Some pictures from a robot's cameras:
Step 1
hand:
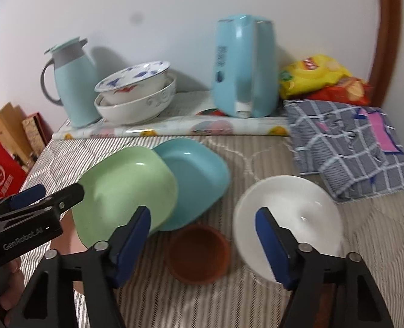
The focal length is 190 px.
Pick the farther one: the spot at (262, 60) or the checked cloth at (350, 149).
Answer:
the spot at (262, 60)
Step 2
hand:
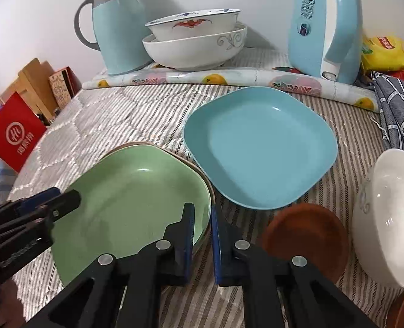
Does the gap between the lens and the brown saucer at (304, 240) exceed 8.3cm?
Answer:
Yep.
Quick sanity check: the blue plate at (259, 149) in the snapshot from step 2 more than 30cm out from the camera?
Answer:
Nope.
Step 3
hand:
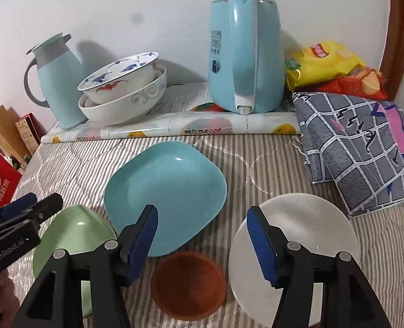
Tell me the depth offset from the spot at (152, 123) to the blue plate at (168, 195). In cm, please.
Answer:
Roughly -6.6cm.
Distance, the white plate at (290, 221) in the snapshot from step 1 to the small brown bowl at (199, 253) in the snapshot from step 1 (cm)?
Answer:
Roughly 11.5cm.
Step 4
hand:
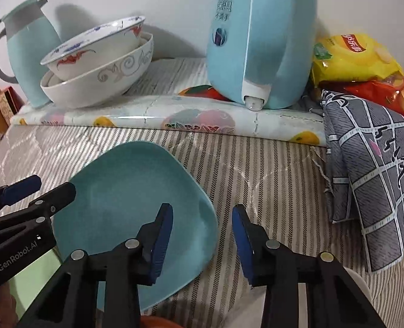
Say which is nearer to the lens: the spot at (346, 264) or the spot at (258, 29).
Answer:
It looks like the spot at (258, 29) is nearer.
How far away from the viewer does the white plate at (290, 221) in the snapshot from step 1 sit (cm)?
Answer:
The depth is 20.1cm.
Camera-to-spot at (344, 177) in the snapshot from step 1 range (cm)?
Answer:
It's roughly 18.9cm from the lens.
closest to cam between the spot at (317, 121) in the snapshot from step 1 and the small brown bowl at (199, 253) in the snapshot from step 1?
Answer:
The small brown bowl at (199, 253) in the snapshot from step 1 is the nearer one.
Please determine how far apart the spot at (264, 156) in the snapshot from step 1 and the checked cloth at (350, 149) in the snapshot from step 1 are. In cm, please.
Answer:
approx 15.6cm
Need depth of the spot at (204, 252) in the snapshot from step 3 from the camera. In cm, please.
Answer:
I'd say 19.0cm.
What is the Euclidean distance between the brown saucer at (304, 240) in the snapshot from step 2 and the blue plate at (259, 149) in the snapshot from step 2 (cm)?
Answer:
Looks like 10.3cm.
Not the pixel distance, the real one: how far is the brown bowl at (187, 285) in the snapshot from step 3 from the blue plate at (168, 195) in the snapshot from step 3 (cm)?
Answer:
It's about 11.6cm.
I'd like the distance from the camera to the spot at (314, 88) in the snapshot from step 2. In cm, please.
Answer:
That's 21.5cm.
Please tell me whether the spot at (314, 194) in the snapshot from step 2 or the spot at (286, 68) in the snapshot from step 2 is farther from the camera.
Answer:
The spot at (286, 68) in the snapshot from step 2 lies farther out.
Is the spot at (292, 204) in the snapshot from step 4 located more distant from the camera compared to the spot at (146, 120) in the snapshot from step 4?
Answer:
Nope.
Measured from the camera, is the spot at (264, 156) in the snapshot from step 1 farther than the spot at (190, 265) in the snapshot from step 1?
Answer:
Yep.
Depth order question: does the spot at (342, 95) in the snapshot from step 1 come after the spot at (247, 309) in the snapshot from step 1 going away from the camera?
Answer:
Yep.
